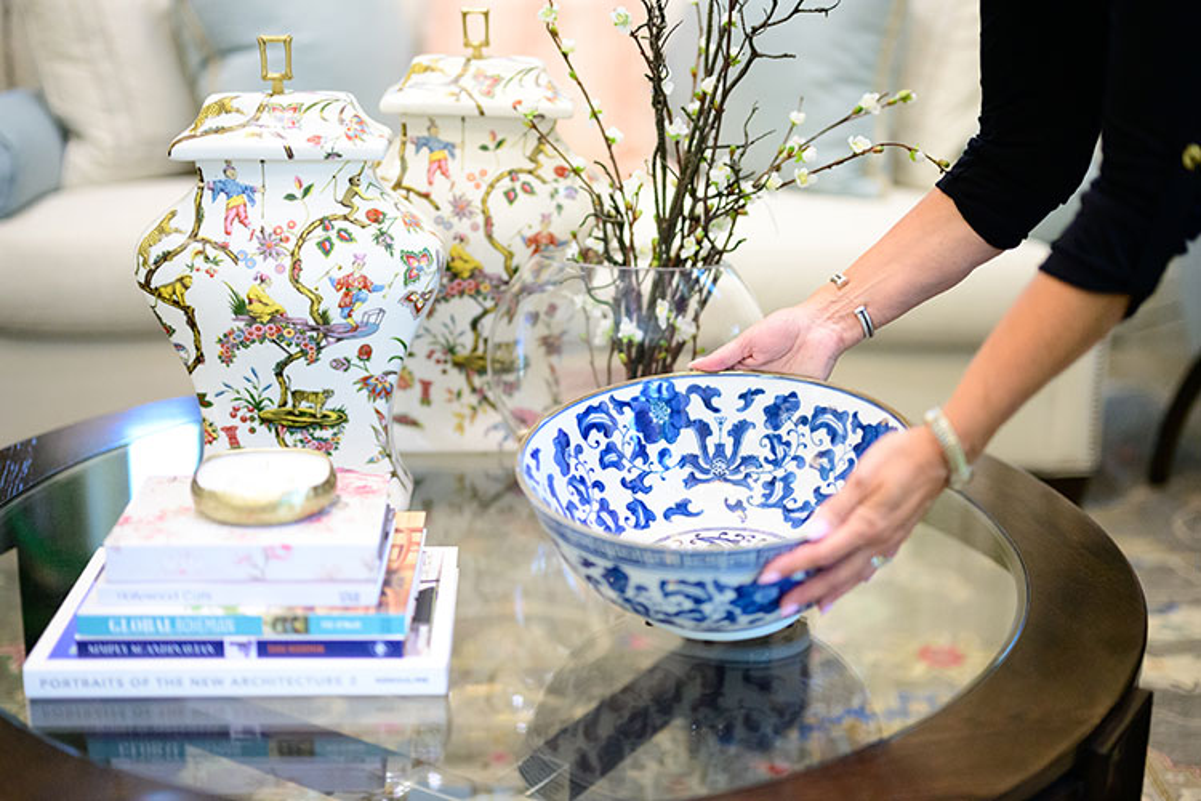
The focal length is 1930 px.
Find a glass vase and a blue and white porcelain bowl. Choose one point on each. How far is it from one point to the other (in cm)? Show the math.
Glass vase: at (606, 329), depth ~ 189.4 cm
Blue and white porcelain bowl: at (694, 489), depth ~ 178.1 cm
Gap across the image ~ 17.2 cm
Depth gap = 189.4 - 178.1 = 11.3 cm
Straight-line distance = sqrt(gap across the image**2 + depth gap**2) = sqrt(17.2**2 + 11.3**2) = 20.6 cm
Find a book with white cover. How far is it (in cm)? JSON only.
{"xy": [250, 672], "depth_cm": 153.3}
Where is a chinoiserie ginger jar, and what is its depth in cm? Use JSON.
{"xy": [290, 274], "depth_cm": 177.2}
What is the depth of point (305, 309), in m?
1.781
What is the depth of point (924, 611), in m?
1.729
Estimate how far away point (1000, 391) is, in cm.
152.7
